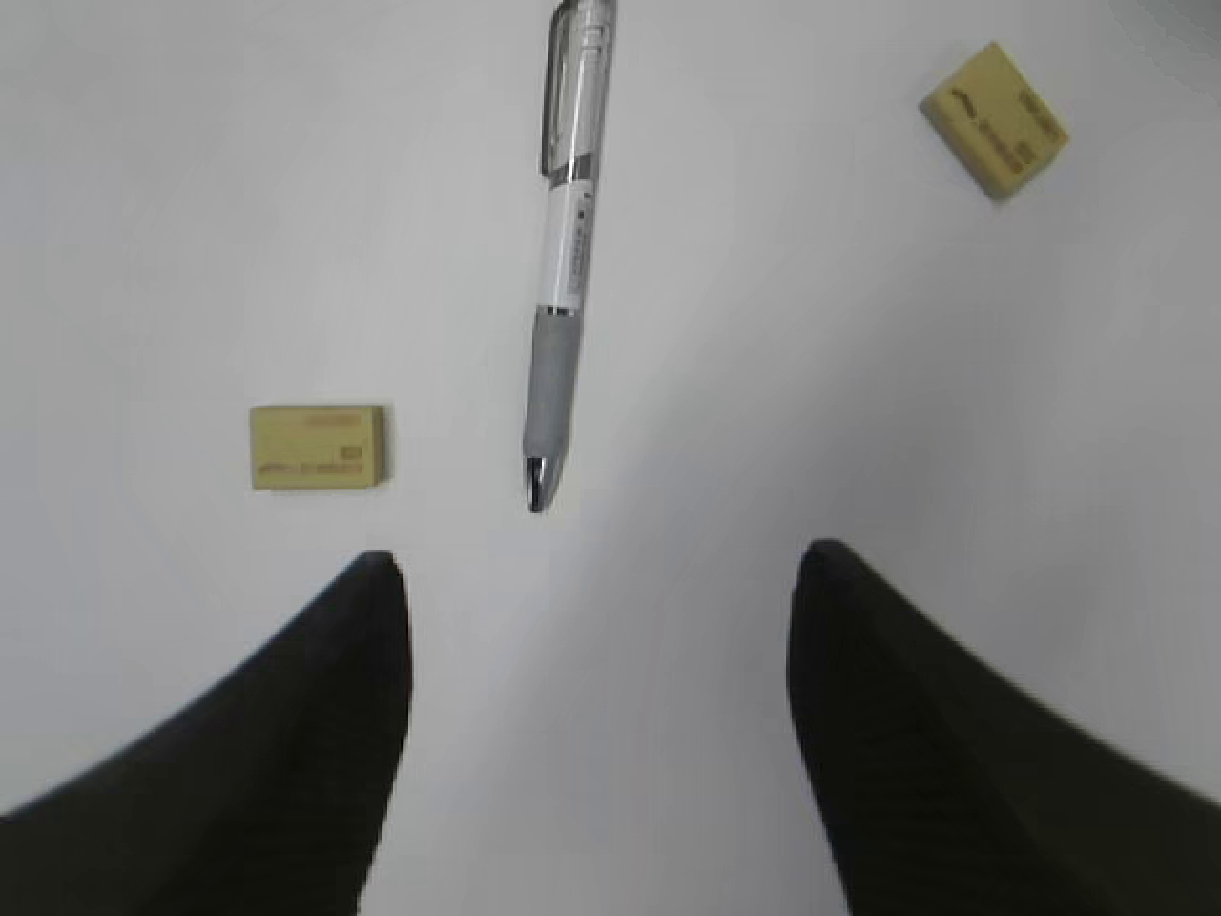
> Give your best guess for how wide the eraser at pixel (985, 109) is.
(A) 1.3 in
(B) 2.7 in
A
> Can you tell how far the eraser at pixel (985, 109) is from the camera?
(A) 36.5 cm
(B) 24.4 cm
B
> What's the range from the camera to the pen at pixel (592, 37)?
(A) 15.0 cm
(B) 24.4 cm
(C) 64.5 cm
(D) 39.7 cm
B
